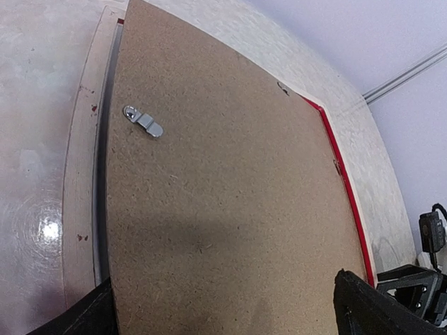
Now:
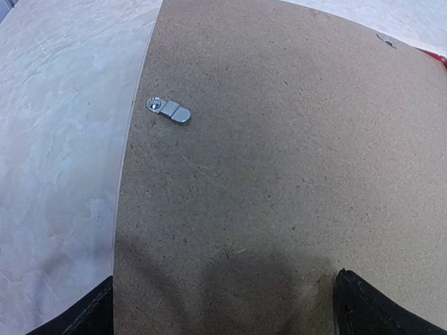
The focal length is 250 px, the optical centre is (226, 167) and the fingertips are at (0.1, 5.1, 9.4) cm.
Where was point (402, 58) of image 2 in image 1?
[293, 104]
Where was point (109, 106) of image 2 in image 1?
[55, 59]
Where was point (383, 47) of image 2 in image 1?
[281, 94]
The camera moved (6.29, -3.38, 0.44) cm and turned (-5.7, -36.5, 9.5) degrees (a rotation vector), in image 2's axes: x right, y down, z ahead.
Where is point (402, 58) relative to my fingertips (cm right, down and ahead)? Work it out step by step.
Same point in image 1: (293, 104)
Lens distortion: too large to triangulate
Estimated depth ≈ 16.8 cm
Right of the camera ≈ 15.5 cm
Down from the camera ≈ -9.6 cm
Offset = (right, down, depth) − fingertips = (15.5, -9.6, 16.8) − (0.1, 5.1, 9.4) = (15.4, -14.7, 7.4) cm
Between the fingers? no
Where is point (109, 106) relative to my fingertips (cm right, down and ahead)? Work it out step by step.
Same point in image 1: (55, 59)
Lens distortion: too large to triangulate
Estimated depth ≈ 18.3 cm
Right of the camera ≈ -9.5 cm
Down from the camera ≈ -4.9 cm
Offset = (right, down, depth) − fingertips = (-9.5, -4.9, 18.3) − (0.1, 5.1, 9.4) = (-9.6, -10.0, 8.9) cm
Between the fingers? no
